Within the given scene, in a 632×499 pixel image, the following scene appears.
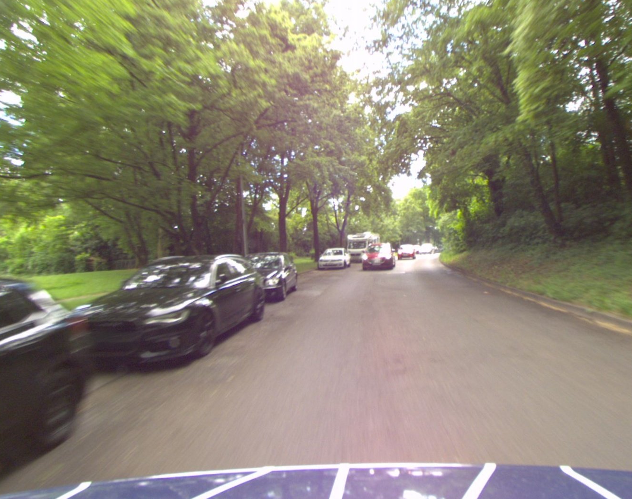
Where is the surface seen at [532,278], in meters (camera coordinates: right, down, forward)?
(6.86, 0.90, 13.12)

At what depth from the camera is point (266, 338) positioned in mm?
7971

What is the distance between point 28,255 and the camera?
35395mm

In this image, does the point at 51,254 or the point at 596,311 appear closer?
the point at 596,311

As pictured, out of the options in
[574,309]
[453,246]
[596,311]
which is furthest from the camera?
[453,246]

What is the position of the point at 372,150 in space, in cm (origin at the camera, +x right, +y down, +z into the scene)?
(257, -431, 1870)

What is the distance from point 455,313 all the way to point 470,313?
0.32 m

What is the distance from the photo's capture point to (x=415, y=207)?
78.0 m

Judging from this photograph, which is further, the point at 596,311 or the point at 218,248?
the point at 218,248

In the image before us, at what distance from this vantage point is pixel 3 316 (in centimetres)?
344

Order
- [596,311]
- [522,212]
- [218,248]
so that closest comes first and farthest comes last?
[596,311], [522,212], [218,248]

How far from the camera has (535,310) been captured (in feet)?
30.4

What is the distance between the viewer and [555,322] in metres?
7.95

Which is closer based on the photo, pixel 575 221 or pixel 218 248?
pixel 575 221

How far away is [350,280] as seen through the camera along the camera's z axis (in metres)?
19.3

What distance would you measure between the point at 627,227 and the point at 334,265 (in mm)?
18823

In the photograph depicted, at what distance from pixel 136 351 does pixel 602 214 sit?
612 inches

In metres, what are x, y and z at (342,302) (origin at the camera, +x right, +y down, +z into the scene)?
(0.82, 1.52, 12.31)

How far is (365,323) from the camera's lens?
8.71 meters

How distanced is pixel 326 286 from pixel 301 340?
9769 mm

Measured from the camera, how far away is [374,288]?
15301 mm

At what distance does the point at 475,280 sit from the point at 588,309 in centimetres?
848

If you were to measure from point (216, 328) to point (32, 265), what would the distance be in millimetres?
33954
